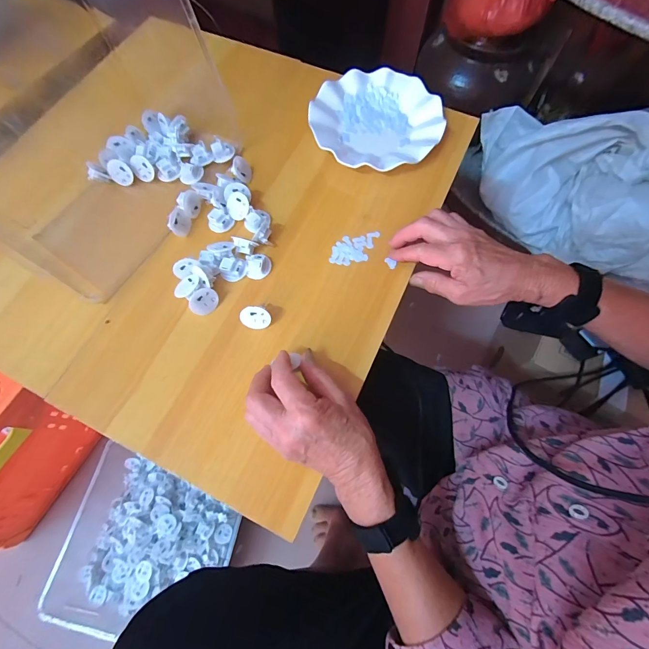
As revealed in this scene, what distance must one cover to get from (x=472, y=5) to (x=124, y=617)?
4.649 feet

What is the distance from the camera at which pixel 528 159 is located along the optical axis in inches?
31.93

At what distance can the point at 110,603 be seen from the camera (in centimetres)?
61.3

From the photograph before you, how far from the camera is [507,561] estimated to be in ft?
0.965

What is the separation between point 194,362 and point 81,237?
231 mm

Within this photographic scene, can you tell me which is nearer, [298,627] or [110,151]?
[298,627]

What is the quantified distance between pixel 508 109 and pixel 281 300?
33.86 inches

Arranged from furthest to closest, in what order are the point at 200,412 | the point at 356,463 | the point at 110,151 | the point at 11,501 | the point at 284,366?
the point at 11,501
the point at 110,151
the point at 200,412
the point at 284,366
the point at 356,463

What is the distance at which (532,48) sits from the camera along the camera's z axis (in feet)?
2.615

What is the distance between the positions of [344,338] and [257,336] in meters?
0.098

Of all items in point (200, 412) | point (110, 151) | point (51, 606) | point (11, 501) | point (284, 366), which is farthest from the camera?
point (11, 501)

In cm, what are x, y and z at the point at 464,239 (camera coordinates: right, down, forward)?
(14.1, -8.6, 34.4)

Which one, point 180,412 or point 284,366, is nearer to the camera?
point 284,366

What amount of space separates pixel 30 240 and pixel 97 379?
0.716 ft

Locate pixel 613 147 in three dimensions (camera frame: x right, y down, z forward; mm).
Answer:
(652, -401, 770)

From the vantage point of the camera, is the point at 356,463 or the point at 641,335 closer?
the point at 356,463

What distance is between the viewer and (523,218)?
0.840 meters

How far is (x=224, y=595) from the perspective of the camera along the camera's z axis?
356 millimetres

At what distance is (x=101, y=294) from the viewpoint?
404 millimetres

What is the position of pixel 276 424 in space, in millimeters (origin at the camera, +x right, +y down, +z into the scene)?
(-42, 87, 293)

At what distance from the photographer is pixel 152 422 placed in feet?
1.147

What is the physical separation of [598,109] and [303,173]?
3.277 feet

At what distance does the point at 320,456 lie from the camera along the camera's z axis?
29.1 centimetres
